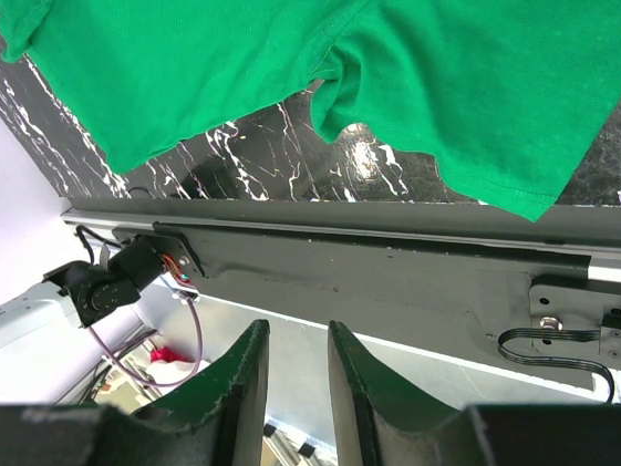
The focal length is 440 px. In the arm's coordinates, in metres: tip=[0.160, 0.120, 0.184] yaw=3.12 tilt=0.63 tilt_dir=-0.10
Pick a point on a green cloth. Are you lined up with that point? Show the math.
Green cloth: at (500, 87)
Going straight down, the gripper lands at: (471, 128)
Offset right in the image ≈ 0.008 m
Offset up in the image ≈ 0.022 m
Image right, in the arm's axes = (cos(yaw), sin(yaw)) = (cos(3.12), sin(3.12)) = (-1.000, 0.022)
Image up, in the arm's axes = (-sin(yaw), cos(yaw)) = (-0.022, -1.000)
Move = offset right × image right + offset up × image up = 0.008 × (-1.000, 0.022) + 0.022 × (-0.022, -1.000) = (-0.008, -0.022) m
New position = tip + move = (0.160, 0.120) + (-0.008, -0.022) = (0.152, 0.098) m
Length of the move = √((-0.008)² + (-0.022)²) = 0.023 m
Lined up (within 0.02 m)? 0.023 ≥ 0.02, so no
